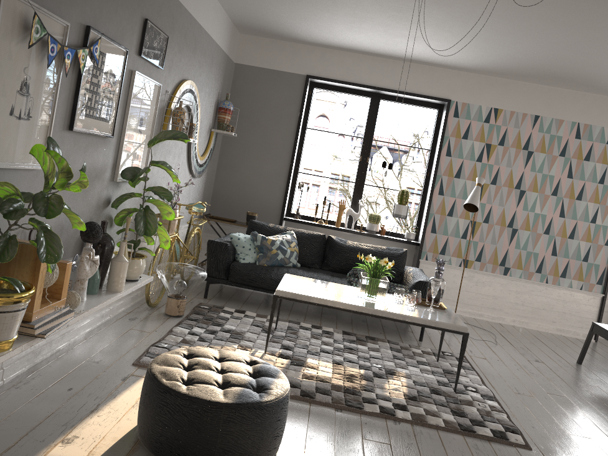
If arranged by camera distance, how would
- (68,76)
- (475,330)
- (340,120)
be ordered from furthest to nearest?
1. (340,120)
2. (475,330)
3. (68,76)

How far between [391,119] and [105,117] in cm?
3500

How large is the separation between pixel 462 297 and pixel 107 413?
5072 millimetres

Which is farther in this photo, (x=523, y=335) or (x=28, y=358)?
(x=523, y=335)

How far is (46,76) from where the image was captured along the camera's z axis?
2.77 metres

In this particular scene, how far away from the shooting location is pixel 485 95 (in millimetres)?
6754

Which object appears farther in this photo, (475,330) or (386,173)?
(475,330)

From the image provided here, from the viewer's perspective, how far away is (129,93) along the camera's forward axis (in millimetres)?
3851

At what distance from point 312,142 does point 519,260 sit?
31398 millimetres

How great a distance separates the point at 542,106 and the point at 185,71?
439 centimetres

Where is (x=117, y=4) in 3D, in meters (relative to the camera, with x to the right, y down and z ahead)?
(-1.18, -1.42, 3.41)

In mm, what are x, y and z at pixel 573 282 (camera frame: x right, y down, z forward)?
(3342, 675, 6891)

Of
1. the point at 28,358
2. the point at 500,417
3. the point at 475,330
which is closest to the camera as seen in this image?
the point at 28,358

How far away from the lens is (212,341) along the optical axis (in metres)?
4.21

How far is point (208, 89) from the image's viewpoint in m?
5.94

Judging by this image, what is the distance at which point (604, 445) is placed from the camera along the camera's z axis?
3.70 metres

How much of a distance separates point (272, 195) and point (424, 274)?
2.29m

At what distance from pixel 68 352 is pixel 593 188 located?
6139 millimetres

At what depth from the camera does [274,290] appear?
5.43 metres

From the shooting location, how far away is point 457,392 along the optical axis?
411 cm

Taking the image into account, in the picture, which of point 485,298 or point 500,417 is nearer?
point 500,417

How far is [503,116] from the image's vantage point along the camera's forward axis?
22.2 ft

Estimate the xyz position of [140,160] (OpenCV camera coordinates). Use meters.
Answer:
(-1.29, -0.54, 4.32)
